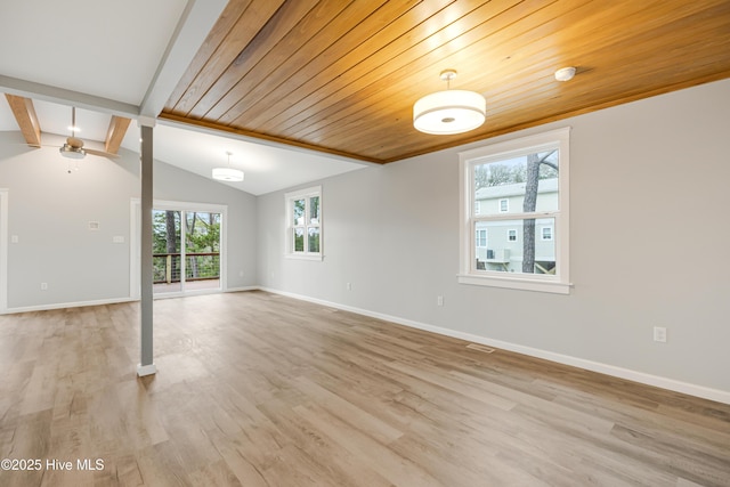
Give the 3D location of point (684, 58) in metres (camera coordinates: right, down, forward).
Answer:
(2.15, -1.24, 2.17)

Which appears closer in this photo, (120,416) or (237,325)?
(120,416)

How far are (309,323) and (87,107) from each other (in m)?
3.44

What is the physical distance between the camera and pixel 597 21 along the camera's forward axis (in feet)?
5.90

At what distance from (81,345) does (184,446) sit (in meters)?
2.92

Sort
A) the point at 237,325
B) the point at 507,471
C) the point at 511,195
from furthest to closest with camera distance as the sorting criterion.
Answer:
the point at 237,325 > the point at 511,195 > the point at 507,471

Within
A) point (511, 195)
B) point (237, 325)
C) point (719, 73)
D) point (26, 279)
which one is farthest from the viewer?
point (26, 279)

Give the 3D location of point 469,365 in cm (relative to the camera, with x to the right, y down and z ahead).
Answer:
(101, 118, 311)

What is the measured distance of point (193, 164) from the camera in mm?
6598

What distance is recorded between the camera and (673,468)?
171 cm

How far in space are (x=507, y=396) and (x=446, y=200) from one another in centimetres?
238

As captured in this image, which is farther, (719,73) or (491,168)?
(491,168)

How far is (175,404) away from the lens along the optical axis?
93.9 inches

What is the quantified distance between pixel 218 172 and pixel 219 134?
70.0 inches

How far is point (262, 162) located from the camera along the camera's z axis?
579 centimetres

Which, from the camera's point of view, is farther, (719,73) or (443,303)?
(443,303)

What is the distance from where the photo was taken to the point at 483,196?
3840 mm

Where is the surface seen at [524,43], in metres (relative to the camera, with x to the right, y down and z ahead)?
(0.99, -1.25, 2.01)

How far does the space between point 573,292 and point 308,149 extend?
344cm

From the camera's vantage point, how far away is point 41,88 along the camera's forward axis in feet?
8.32

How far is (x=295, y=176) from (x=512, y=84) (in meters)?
4.46

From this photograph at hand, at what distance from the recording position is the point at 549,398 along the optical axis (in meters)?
2.46

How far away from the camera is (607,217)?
2.89m
